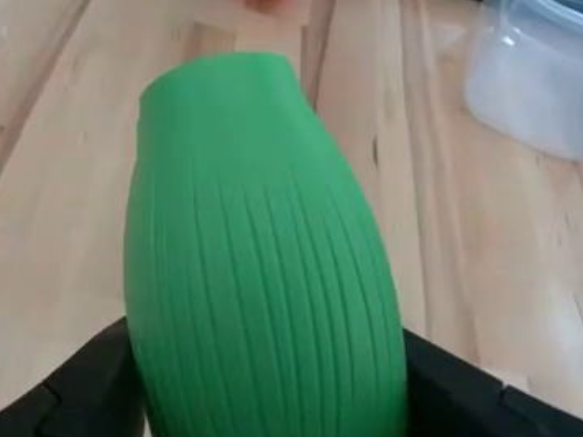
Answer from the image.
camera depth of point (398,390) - 0.08 meters
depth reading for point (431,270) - 0.28 meters
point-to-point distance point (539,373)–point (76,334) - 0.21 meters
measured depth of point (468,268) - 0.28 meters
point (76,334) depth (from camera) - 0.20 meters
